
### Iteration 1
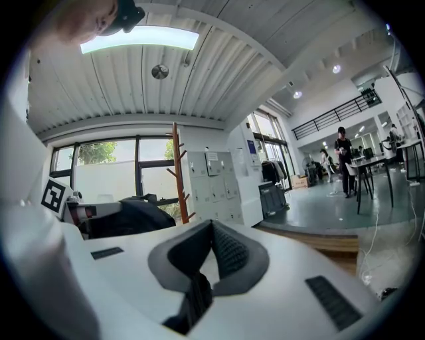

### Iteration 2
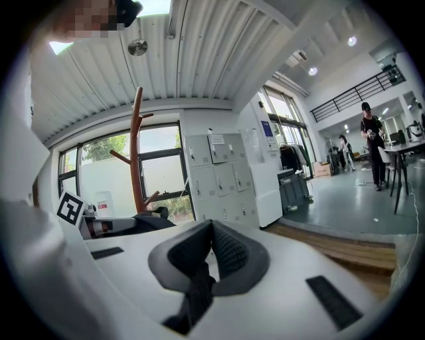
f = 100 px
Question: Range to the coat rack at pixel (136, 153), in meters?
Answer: ~0.33 m

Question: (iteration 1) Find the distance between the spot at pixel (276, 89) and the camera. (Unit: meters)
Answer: ~1.30 m

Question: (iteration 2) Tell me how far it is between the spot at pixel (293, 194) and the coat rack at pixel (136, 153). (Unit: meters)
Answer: ~2.47 m

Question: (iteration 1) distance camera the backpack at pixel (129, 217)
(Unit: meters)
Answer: ~0.17 m

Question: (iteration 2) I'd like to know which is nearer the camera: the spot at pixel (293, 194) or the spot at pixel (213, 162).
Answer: the spot at pixel (213, 162)

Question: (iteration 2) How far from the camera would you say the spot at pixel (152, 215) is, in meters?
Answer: ~0.24 m

